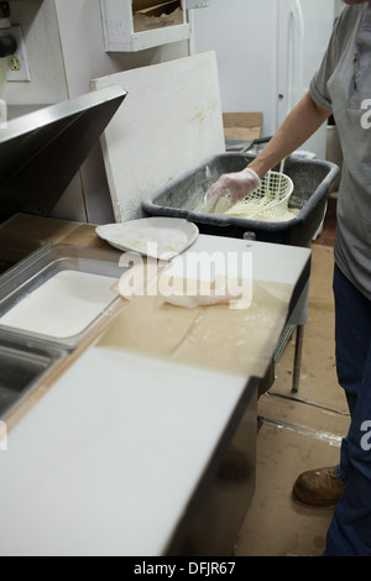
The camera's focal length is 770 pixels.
[request] What's the actual width across the latex glove? Report lengths in feet.
[reply] My estimate is 0.3 ft.
[request] Would a 1 ft slot accommodate the white cutting board at <161, 127> widthwise? True or false?
[reply] False.
[request] Before I do anything, I need to know how wide the brown shoe is. Report lengths in feet.
[reply] Best guess: 0.3 ft.
[request] Camera-to-brown shoe range? Report lengths in feet.
[reply] Looks like 7.4 ft.
[request] What's the z-distance of the white plastic basket from the camera? Report lengths in feet.
[reply] Approximately 8.5 ft.
[request] So how far away from us is the latex glove in this picture? Report lengths in feet.
[reply] Its depth is about 7.5 ft.
[request] i need the depth for the white cutting board at <161, 127>
Report lengths in feet.
[reply] It's 7.7 ft away.
